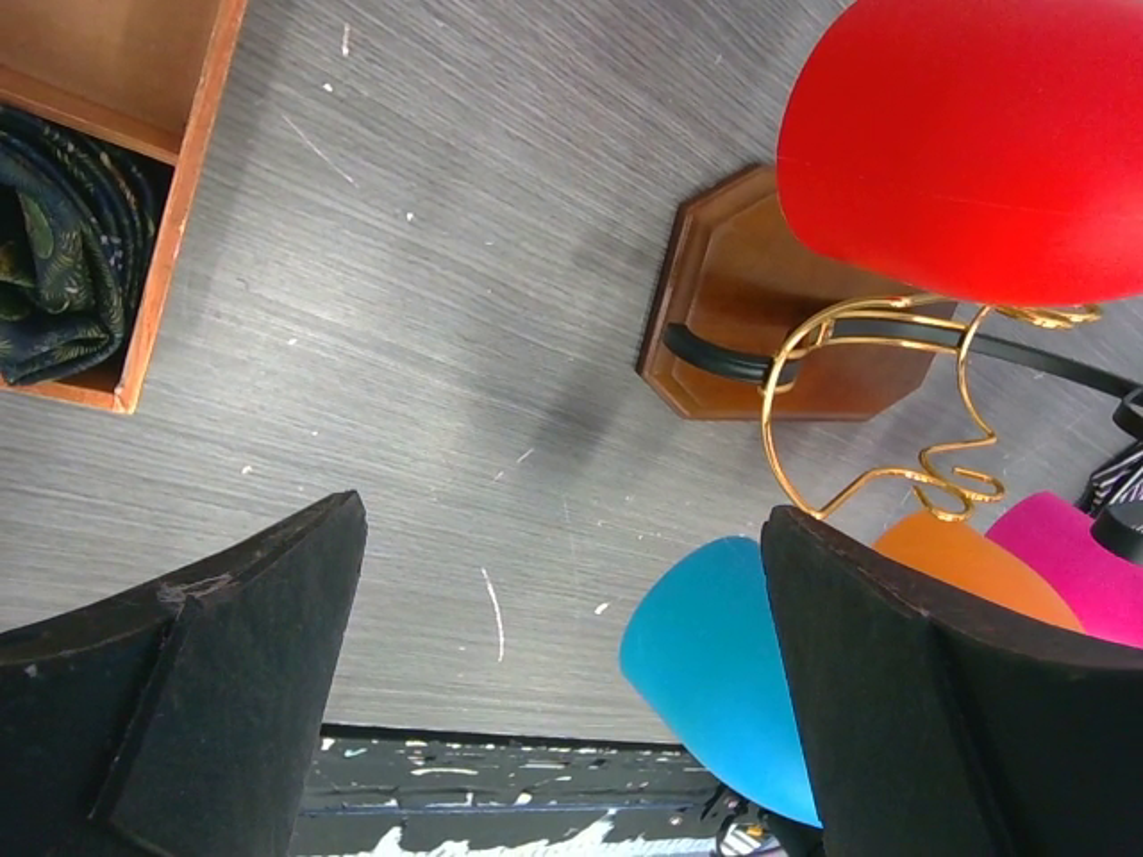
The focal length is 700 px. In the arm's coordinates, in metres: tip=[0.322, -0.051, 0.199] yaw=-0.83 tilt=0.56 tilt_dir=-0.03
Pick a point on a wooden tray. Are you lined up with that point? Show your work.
Wooden tray: pixel (129, 72)
Where the gripper would land: (392, 279)
Gap right in the image ≈ -0.079 m
Gap up in the image ≈ 0.081 m
Image right, in the arm's axes = (cos(yaw), sin(yaw)) = (cos(-0.83), sin(-0.83)) = (0.675, -0.738)
Image up, in the arm's axes = (-sin(yaw), cos(yaw)) = (0.738, 0.675)
Move = gap right · image right + gap up · image up = -0.079 · (0.675, -0.738) + 0.081 · (0.738, 0.675) = (0.006, 0.113) m
New position = tip + move = (0.322, -0.051) + (0.006, 0.113) = (0.328, 0.062) m
Distance to move = √(0.006² + 0.113²) = 0.113 m
Lined up (within 0.02 m)? 0.113 ≥ 0.02, so no
